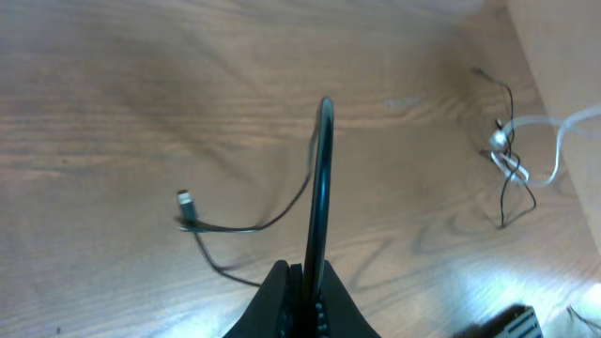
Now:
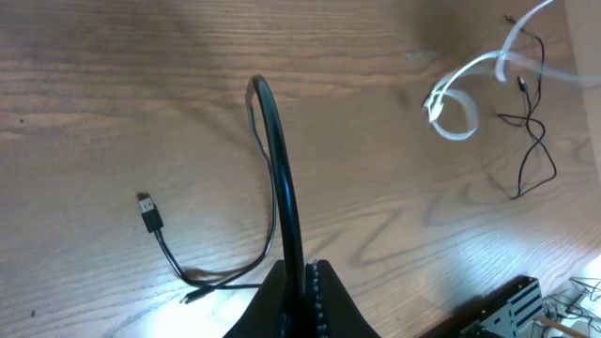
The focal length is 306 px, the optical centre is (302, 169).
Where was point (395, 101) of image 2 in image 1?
[380, 141]
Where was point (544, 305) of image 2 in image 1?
[544, 335]
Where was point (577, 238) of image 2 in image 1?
[569, 268]
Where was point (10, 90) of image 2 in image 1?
[58, 137]
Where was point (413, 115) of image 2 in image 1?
[397, 153]
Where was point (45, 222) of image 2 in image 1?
[75, 248]
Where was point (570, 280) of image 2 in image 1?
[569, 311]
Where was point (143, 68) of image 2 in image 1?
[163, 117]
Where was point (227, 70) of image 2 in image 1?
[233, 118]
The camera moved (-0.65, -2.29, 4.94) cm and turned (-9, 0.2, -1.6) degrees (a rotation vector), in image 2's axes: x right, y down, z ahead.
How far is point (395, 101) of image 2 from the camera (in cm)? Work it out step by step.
Same point in image 1: (380, 141)
Lens distortion: small
With the camera's turn undone = (380, 141) rotated by (9, -0.2, 1.6) degrees = (382, 94)
Parallax in x = 382 - 395 = -13 px
Pixels from centre = 382 - 302 = 80 px
Depth = (focal length * move right - pixels from centre * move ahead) / parallax = (306 * (-0.65) - 80 * 4.94) / (-13) = (-198.9 - 395.2) / (-13) = -594.1 / (-13) = 45.7 cm
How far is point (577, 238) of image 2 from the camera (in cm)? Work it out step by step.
Same point in image 1: (569, 268)
Lens distortion: small
With the camera's turn undone = (569, 268) rotated by (9, -0.2, 1.6) degrees = (555, 224)
Parallax in x = 555 - 577 = -22 px
Pixels from centre = 555 - 302 = 253 px
Depth = (focal length * move right - pixels from centre * move ahead) / parallax = (306 * (-0.65) - 253 * 4.94) / (-22) = (-198.9 - 1249.82) / (-22) = -1448.72 / (-22) = 65.9 cm
